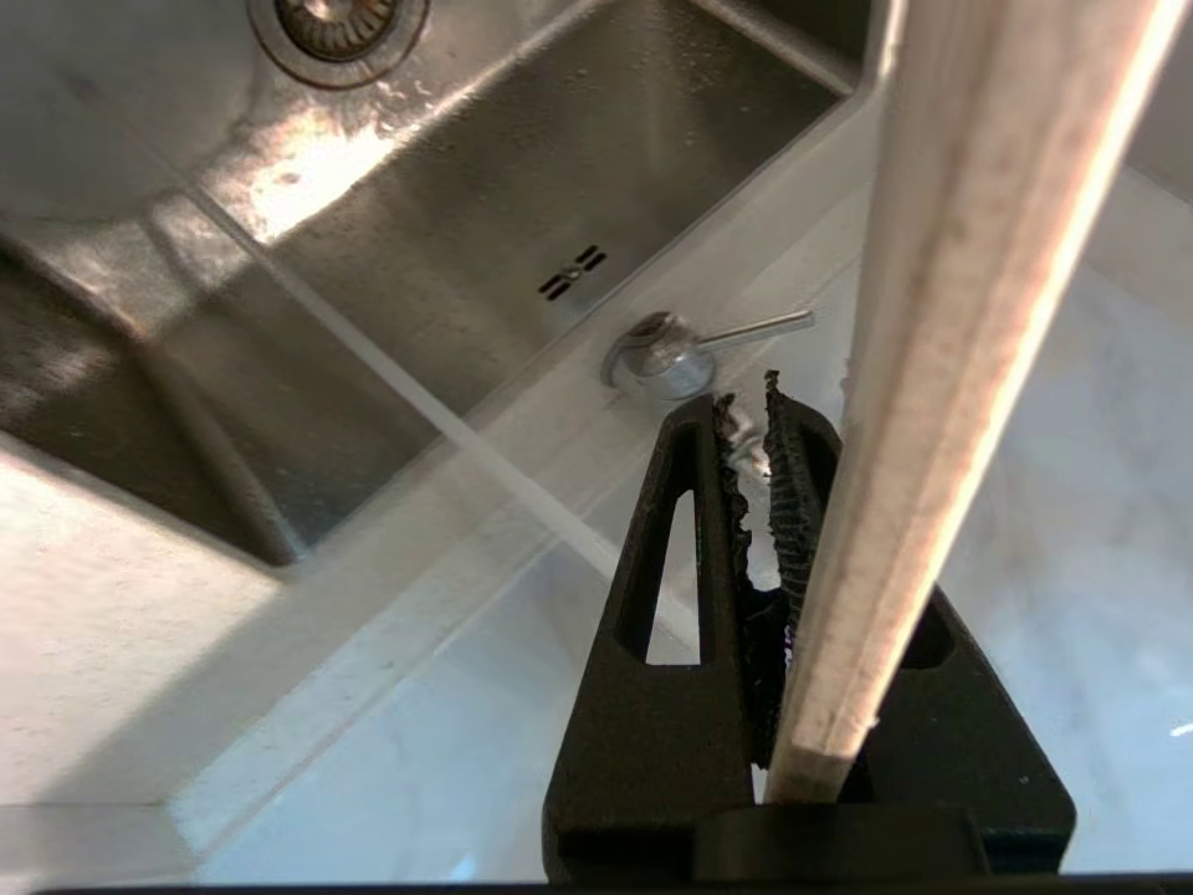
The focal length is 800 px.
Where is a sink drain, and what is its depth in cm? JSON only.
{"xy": [338, 41], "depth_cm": 48.2}
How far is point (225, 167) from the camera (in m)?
0.479
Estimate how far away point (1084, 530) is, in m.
0.577
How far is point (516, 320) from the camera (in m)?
0.520
